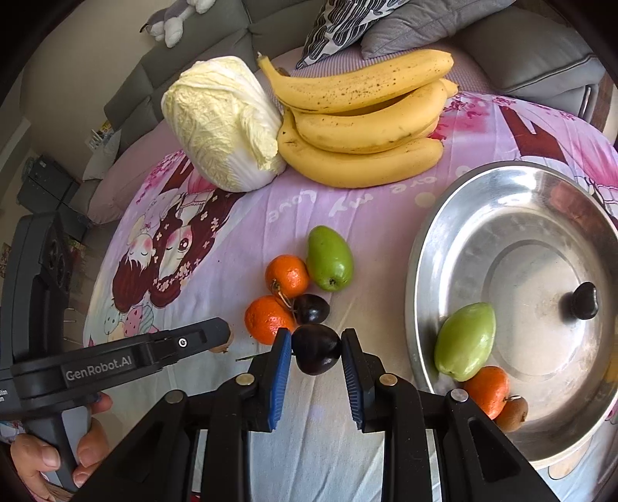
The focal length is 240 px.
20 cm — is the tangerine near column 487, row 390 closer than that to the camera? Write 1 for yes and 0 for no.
1
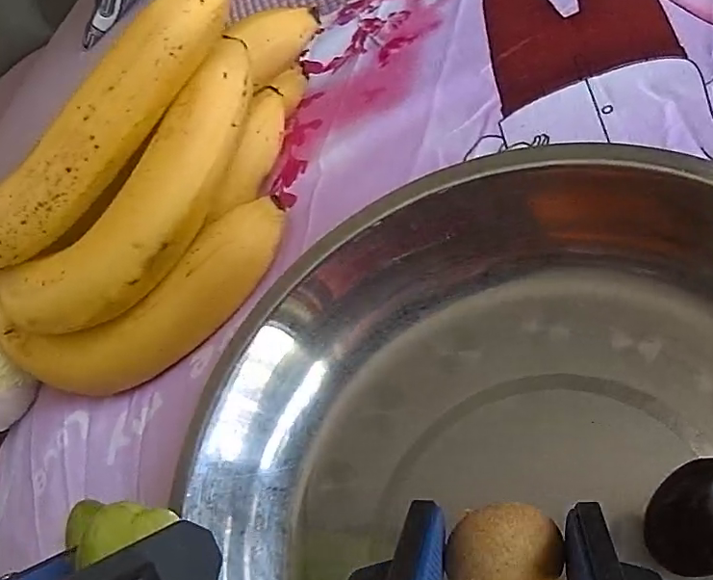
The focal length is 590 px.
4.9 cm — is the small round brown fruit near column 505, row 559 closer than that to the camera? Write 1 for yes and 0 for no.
0
